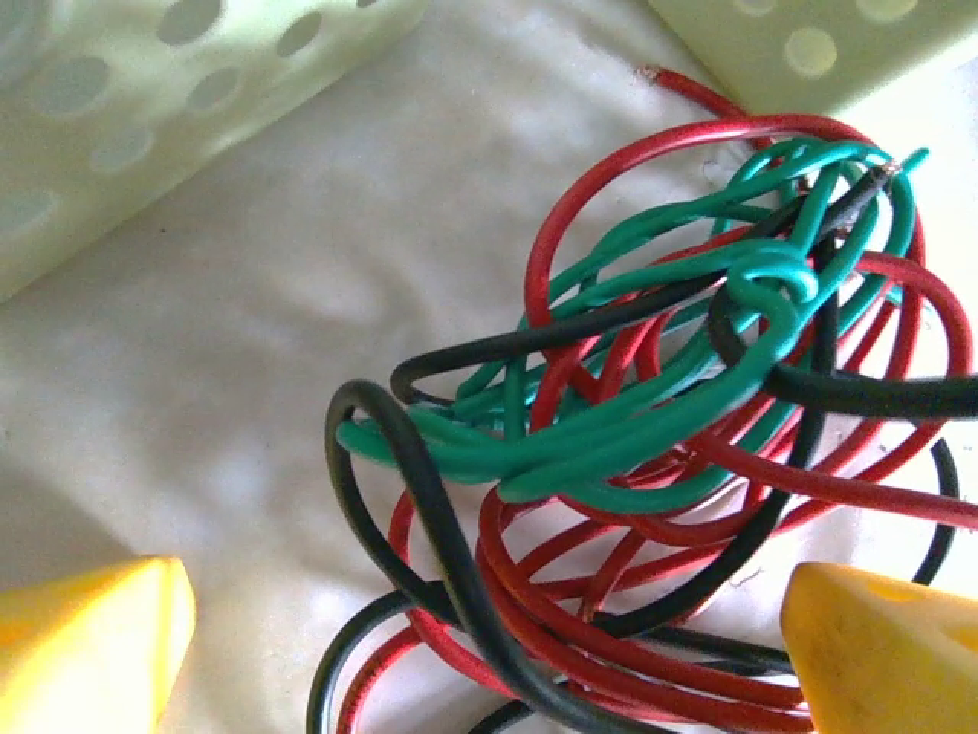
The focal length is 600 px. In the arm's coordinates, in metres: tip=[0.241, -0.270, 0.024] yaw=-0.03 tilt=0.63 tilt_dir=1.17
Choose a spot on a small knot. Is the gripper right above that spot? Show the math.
Small knot: at (764, 292)
Spot straight below the gripper: (483, 591)
Gap right in the image ≈ 0.029 m
Gap up in the image ≈ 0.042 m
Image right, in the arm's axes = (cos(yaw), sin(yaw)) = (cos(-0.03), sin(-0.03)) = (1.000, -0.030)
Image up, in the arm's axes = (-sin(yaw), cos(yaw)) = (0.030, 1.000)
Move = gap right · image right + gap up · image up = 0.029 · (1.000, -0.030) + 0.042 · (0.030, 1.000) = (0.030, 0.041) m
Target = tip + move = (0.241, -0.270) + (0.030, 0.041) = (0.271, -0.229) m
Length of the move = √(0.030² + 0.041²) = 0.051 m
Lined up (within 0.02 m)? 0.051 ≥ 0.02, so no
